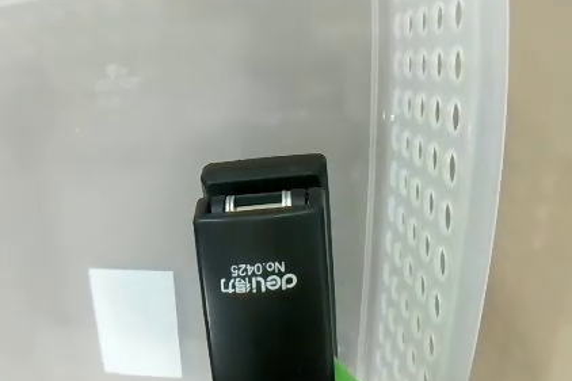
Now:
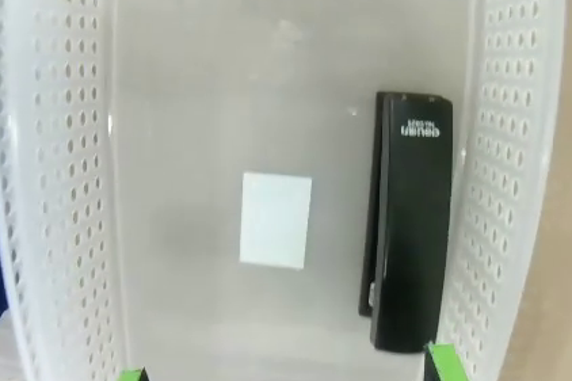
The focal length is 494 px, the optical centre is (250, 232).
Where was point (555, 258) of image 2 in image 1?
[515, 331]
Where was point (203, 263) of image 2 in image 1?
[69, 371]
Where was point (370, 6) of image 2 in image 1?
[226, 28]
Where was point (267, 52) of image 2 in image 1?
[97, 110]
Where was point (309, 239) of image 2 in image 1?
[185, 341]
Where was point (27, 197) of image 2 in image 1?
out of view
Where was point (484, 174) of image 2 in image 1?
[401, 257]
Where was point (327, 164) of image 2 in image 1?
[192, 250]
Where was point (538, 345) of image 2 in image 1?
out of view
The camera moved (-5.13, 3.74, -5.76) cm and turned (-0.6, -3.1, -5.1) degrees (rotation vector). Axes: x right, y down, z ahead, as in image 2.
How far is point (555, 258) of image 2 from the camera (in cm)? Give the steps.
Match in image 1: (515, 331)
Lens distortion: too large to triangulate
Depth ≈ 24.5 cm
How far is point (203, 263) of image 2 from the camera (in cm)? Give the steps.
Match in image 1: (69, 371)
Lens distortion: too large to triangulate
Depth ≈ 27.5 cm
